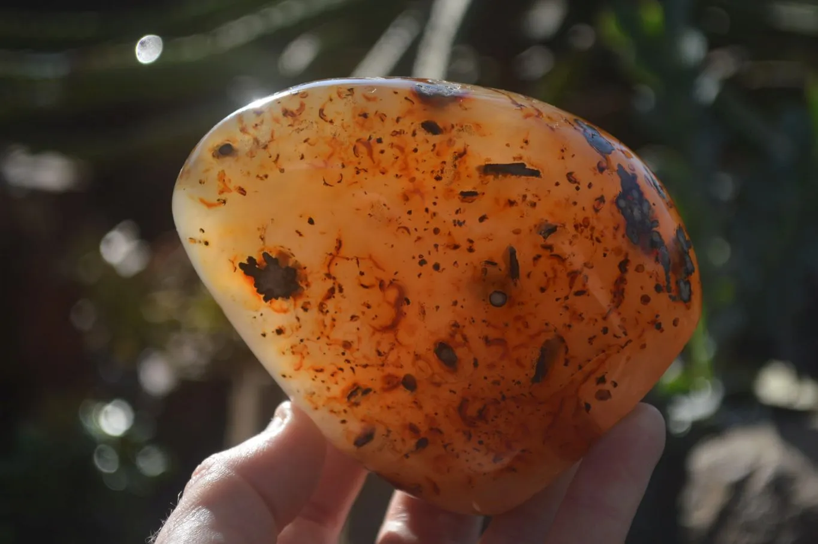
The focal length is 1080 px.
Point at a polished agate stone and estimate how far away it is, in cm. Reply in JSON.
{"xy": [443, 274], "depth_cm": 24.4}
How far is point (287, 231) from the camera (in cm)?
24.5
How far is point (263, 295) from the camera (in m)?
0.249
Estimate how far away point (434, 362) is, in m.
0.248
